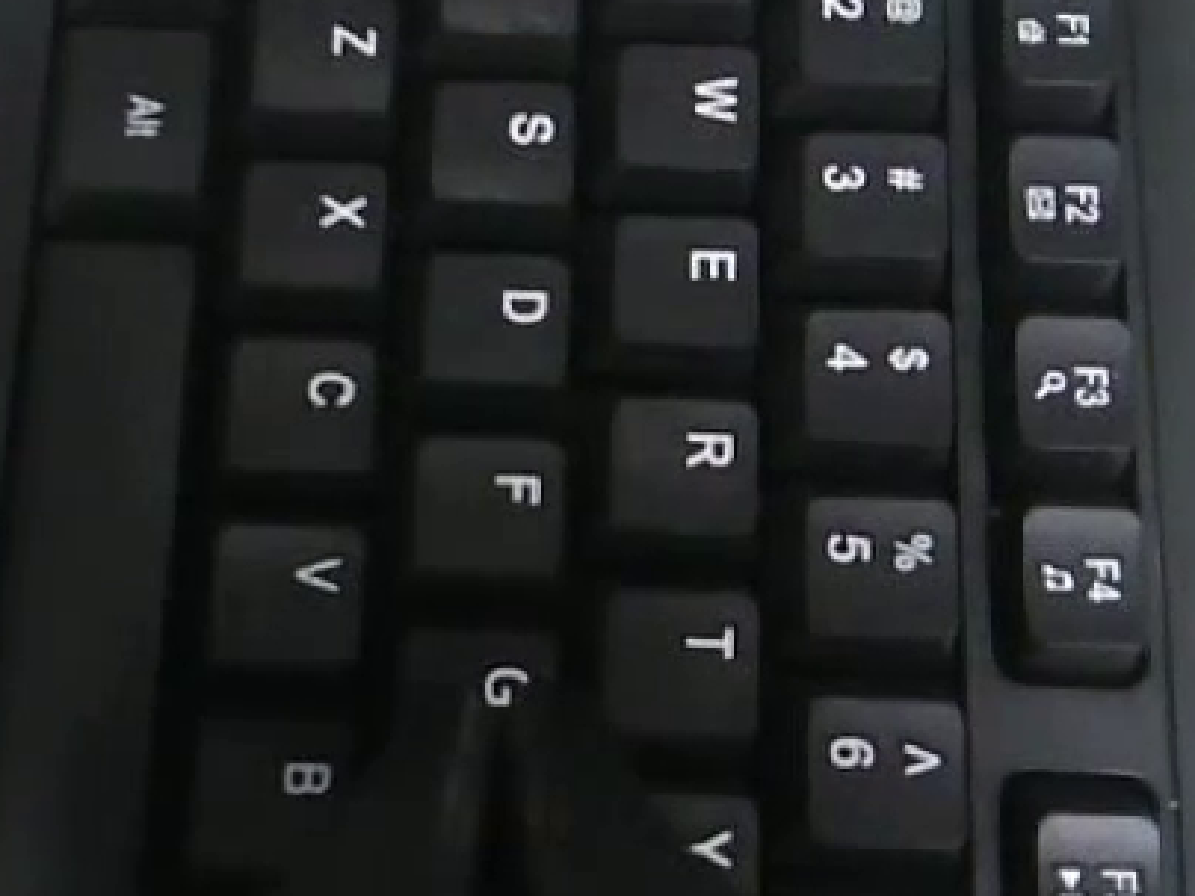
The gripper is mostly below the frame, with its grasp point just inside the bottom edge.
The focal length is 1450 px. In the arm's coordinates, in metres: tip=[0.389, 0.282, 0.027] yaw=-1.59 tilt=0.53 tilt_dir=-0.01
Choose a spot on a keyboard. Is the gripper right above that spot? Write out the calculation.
Keyboard: at (510, 137)
Where the gripper would land: (492, 847)
Gap right in the picture ≈ 0.001 m
Gap up in the picture ≈ 0.071 m
Picture right, in the arm's axes = (cos(yaw), sin(yaw)) = (cos(-1.59), sin(-1.59)) = (-0.019, -1.000)
Picture up, in the arm's axes = (-sin(yaw), cos(yaw)) = (1.000, -0.019)
Move = gap right · picture right + gap up · picture up = 0.001 · (-0.019, -1.000) + 0.071 · (1.000, -0.019) = (0.071, -0.002) m
Goal = tip + move = (0.389, 0.282) + (0.071, -0.002) = (0.460, 0.280) m
Distance to move = √(0.071² + (-0.002)²) = 0.071 m
Lined up (within 0.02 m)? 0.071 ≥ 0.02, so no
